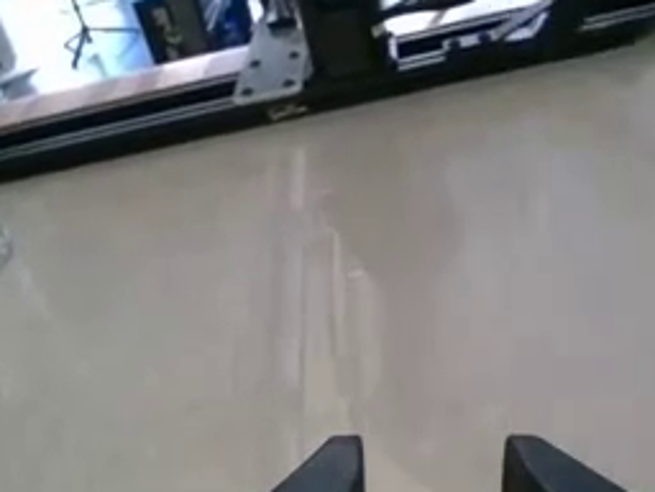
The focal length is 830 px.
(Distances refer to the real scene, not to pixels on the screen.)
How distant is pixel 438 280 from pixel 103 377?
0.536 ft

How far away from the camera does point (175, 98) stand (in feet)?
2.04

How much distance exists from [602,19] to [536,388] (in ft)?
1.09

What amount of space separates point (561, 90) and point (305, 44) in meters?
0.20

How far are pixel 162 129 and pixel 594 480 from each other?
53.7 centimetres

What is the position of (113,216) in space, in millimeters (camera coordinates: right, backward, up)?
(-133, -527, 17)

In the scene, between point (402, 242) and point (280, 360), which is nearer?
point (280, 360)

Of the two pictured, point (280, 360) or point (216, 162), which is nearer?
point (280, 360)

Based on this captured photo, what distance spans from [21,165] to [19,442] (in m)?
0.30

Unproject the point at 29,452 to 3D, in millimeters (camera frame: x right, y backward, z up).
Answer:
(-129, -356, -89)

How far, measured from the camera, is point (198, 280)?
43.9 centimetres

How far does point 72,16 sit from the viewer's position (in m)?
3.69

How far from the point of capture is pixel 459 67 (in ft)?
1.86

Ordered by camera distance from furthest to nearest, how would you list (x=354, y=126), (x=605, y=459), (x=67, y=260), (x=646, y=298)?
(x=354, y=126) > (x=67, y=260) > (x=646, y=298) > (x=605, y=459)

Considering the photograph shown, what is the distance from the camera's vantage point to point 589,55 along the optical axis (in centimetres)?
55.5

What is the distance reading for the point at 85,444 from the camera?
350 millimetres

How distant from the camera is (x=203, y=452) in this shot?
329 mm

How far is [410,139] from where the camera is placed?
0.51 metres

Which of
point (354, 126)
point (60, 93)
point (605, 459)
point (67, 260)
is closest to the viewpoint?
point (605, 459)

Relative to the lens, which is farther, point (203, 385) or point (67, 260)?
point (67, 260)

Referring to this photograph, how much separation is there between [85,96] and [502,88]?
35.4cm

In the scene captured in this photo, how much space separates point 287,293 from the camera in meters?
0.41

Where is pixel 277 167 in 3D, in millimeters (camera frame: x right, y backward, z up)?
(-31, -528, 48)
